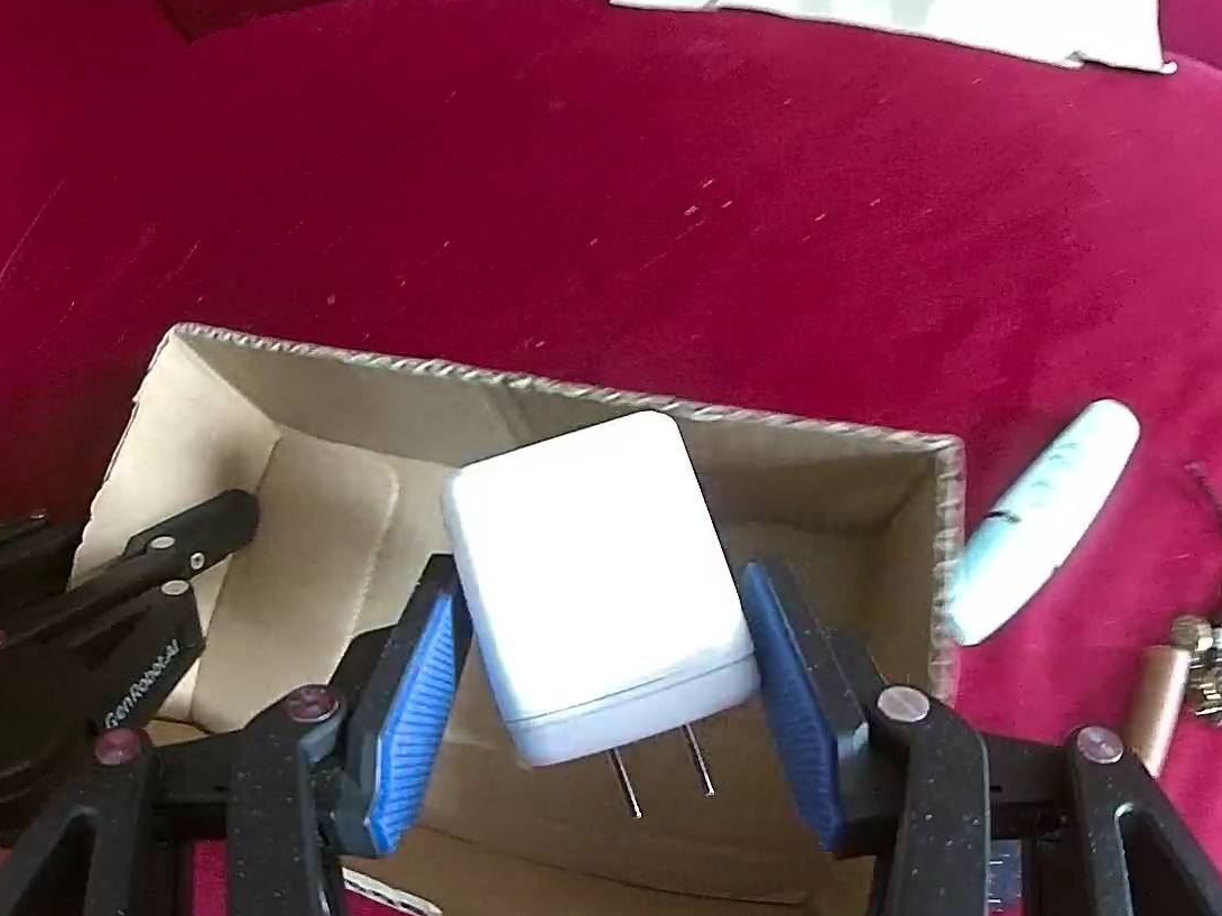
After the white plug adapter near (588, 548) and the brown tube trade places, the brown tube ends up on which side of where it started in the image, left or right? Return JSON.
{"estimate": "left"}
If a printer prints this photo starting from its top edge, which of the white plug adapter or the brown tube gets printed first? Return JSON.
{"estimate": "the white plug adapter"}
